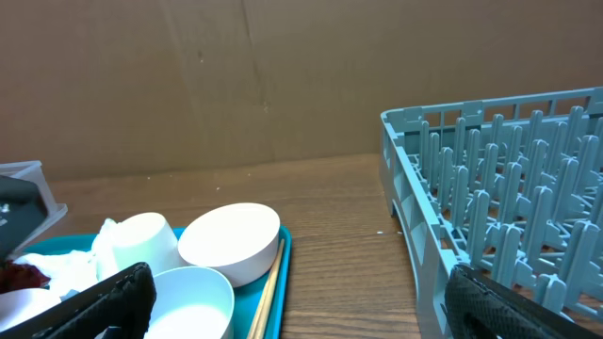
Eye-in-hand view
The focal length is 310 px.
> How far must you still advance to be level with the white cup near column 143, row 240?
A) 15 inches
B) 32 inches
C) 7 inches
C
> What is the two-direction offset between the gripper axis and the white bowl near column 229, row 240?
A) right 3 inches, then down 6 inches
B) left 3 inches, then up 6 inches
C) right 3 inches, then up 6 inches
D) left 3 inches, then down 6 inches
D
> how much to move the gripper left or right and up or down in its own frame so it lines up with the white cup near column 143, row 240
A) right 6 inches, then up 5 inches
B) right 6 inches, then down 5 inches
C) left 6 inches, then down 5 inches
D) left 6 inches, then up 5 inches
C
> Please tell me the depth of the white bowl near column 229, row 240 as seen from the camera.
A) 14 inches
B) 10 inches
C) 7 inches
A
